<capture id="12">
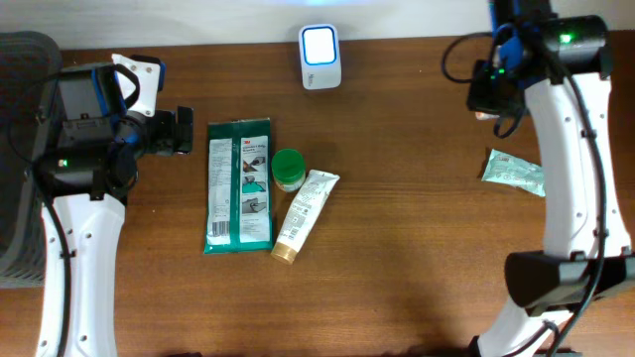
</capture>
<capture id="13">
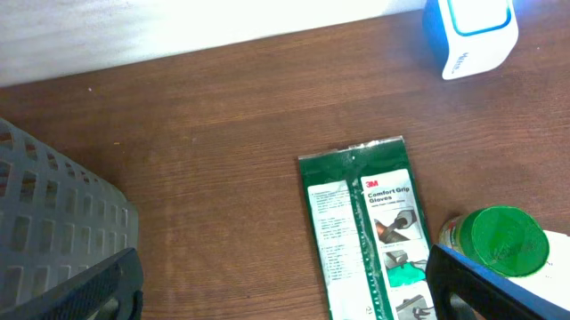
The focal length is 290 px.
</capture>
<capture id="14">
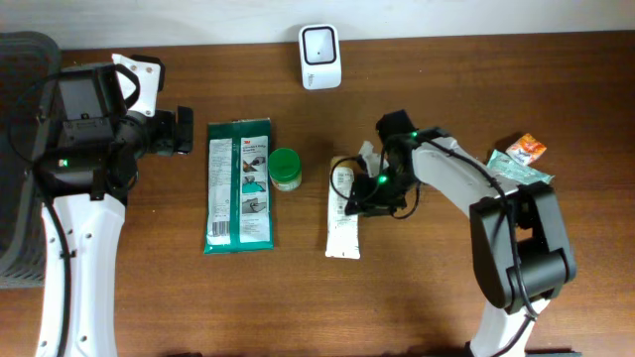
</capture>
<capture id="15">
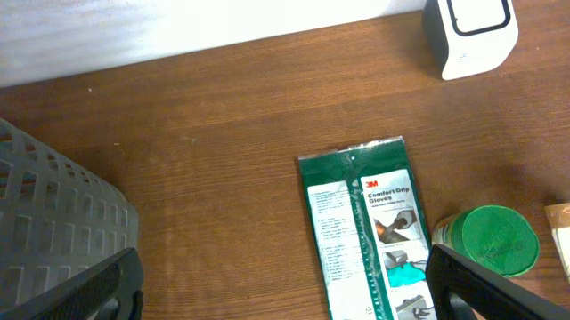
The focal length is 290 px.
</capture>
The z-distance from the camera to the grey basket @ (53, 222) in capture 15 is 23.9 cm.
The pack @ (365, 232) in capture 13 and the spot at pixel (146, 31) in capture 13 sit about 44.3 cm from each other.
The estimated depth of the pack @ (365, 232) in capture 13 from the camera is 35.1 cm.
